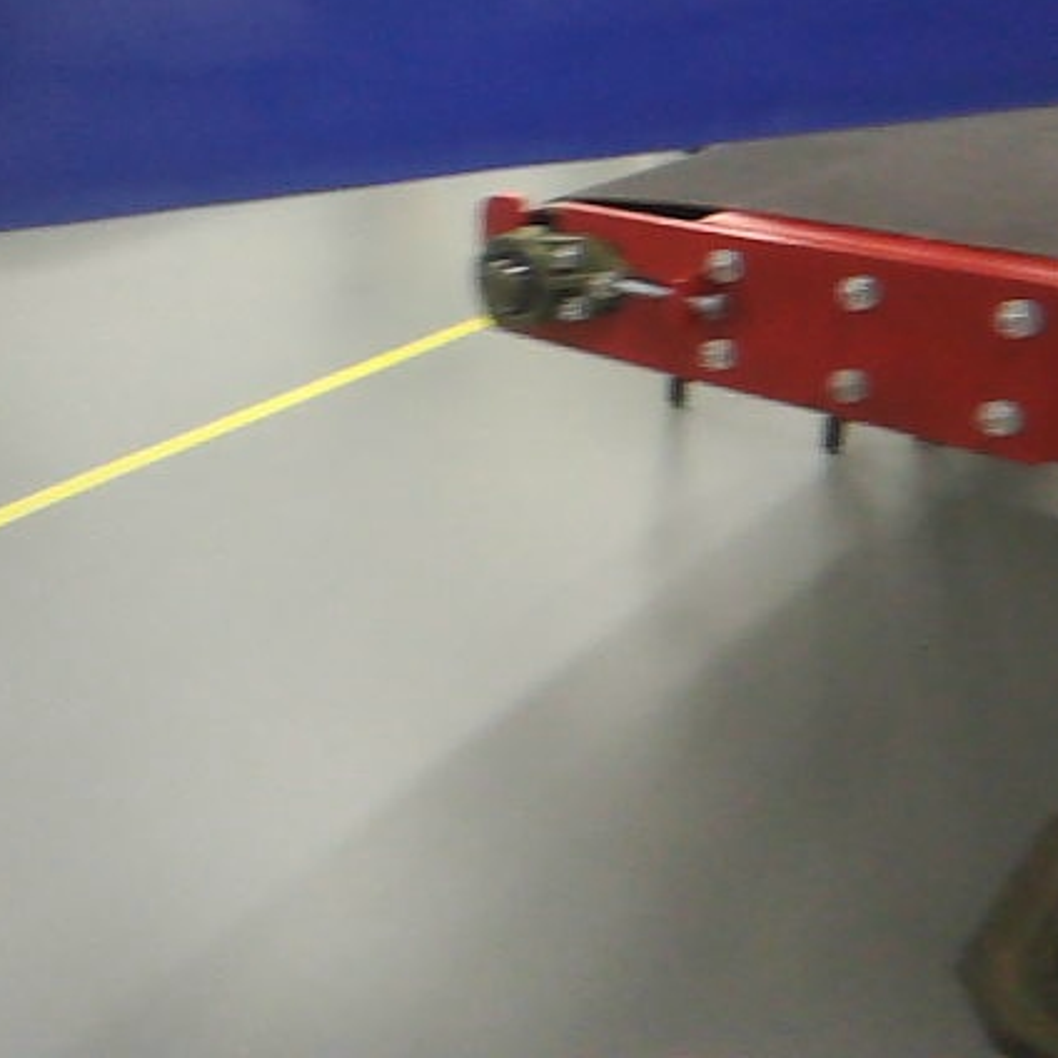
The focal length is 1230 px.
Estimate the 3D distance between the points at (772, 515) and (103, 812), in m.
1.105
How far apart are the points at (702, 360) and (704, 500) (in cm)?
129.6
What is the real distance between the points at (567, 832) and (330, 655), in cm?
47.1
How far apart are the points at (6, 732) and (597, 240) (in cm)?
114.3
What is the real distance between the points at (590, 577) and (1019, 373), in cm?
124.1
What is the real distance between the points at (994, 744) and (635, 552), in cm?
63.1
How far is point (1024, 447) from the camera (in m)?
0.653
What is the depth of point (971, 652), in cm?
164.2
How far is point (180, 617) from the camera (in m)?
1.783
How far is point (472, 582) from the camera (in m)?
1.881
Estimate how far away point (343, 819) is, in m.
1.385
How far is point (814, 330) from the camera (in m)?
0.711
